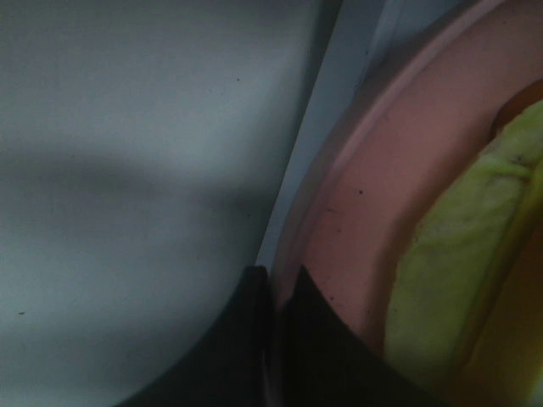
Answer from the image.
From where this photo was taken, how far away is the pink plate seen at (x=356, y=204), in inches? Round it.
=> 5in
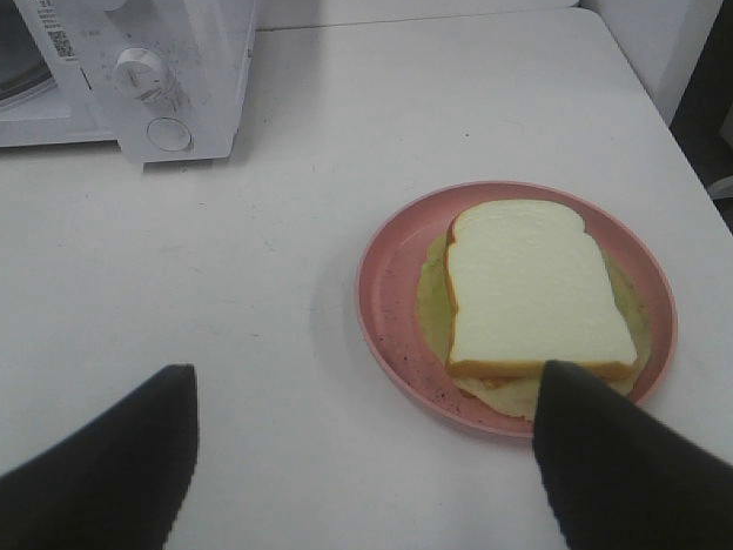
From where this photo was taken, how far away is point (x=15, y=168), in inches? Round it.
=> 22in
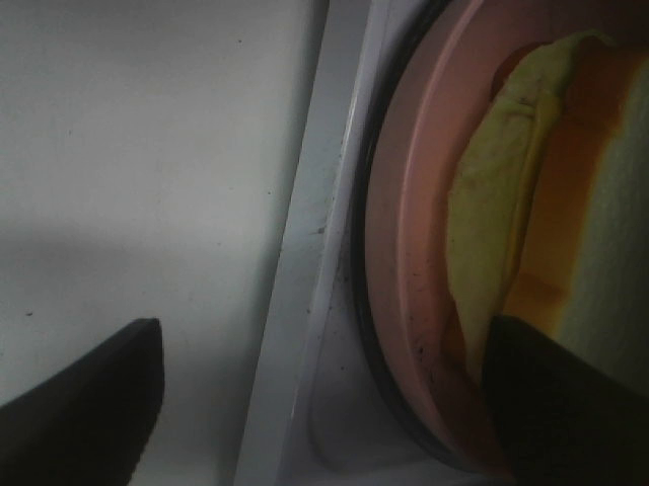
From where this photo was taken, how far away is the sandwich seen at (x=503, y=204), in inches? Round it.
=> 8in
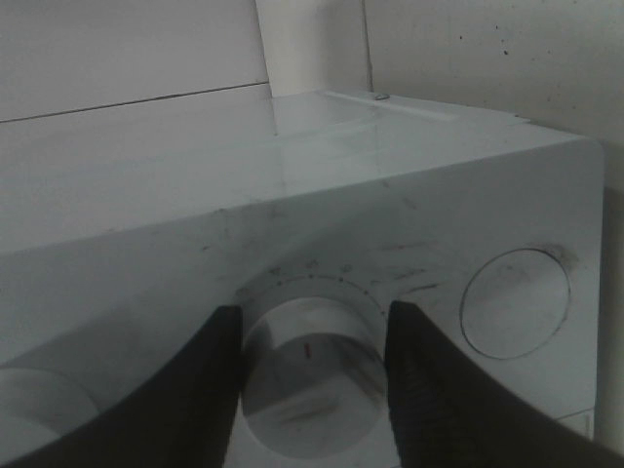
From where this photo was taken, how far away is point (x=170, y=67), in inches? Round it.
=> 32in
